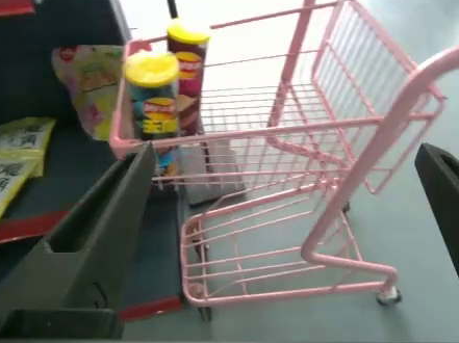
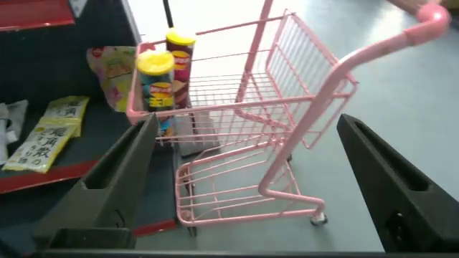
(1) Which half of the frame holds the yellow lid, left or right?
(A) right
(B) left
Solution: (B) left
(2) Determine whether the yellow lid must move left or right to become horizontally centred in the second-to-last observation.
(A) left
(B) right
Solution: (B) right
